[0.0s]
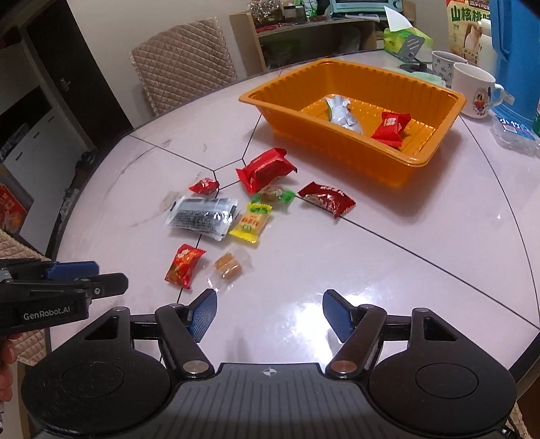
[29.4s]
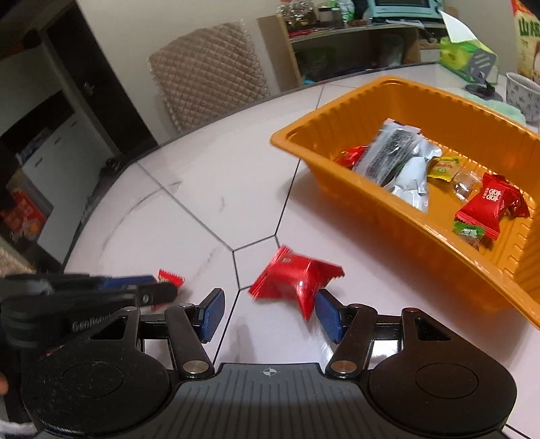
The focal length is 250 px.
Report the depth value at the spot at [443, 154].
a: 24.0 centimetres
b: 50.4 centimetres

a

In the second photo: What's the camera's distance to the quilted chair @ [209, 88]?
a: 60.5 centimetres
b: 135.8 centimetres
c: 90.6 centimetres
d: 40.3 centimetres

c

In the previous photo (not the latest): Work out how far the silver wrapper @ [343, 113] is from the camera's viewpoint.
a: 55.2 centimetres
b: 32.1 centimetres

b

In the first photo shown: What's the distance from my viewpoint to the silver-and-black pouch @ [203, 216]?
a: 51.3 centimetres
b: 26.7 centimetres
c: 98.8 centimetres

b

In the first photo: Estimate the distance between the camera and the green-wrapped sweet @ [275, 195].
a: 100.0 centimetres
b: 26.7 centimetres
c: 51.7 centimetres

b

